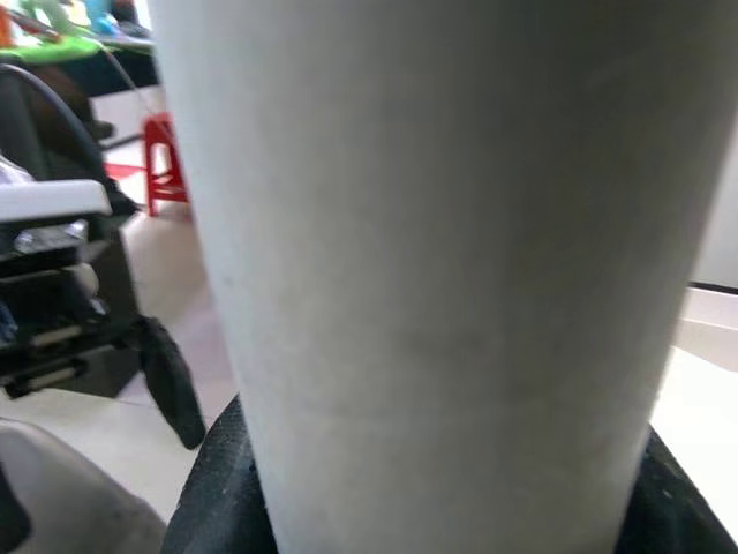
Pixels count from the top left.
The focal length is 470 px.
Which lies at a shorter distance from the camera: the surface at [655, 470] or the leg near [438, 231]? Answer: The leg near [438, 231]
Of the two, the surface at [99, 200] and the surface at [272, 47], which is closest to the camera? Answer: The surface at [272, 47]
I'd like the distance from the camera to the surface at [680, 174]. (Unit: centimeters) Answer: Roughly 4.4 centimeters
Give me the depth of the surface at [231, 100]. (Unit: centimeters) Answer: Roughly 4.3 centimeters
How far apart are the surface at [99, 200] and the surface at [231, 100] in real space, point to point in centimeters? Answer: Roughly 19.5 centimeters
